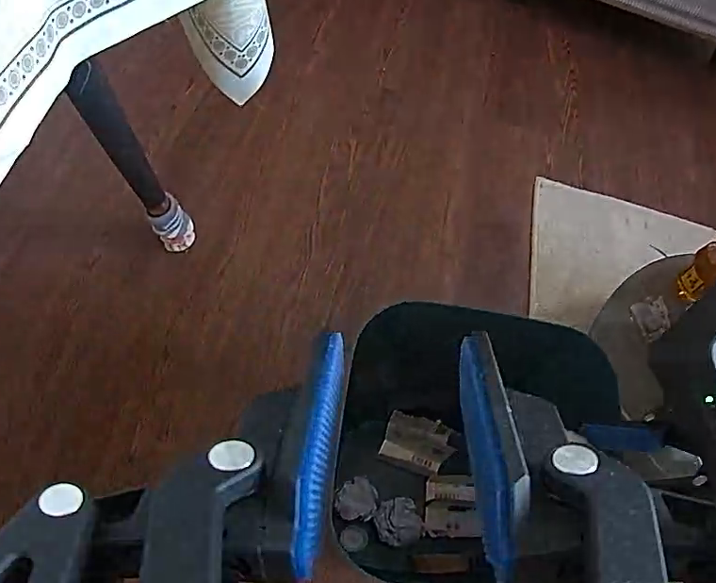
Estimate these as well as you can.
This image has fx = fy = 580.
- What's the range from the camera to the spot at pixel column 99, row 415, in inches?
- It's roughly 25.6in from the lens.
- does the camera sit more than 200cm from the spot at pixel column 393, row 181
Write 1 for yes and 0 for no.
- 0
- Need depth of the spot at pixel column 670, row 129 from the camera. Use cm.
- Around 102.4cm.
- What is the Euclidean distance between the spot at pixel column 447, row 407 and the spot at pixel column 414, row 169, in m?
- Estimated: 0.396m.
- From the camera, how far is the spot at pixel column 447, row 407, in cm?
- 66.0cm.
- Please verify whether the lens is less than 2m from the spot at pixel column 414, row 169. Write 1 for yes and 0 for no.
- 1
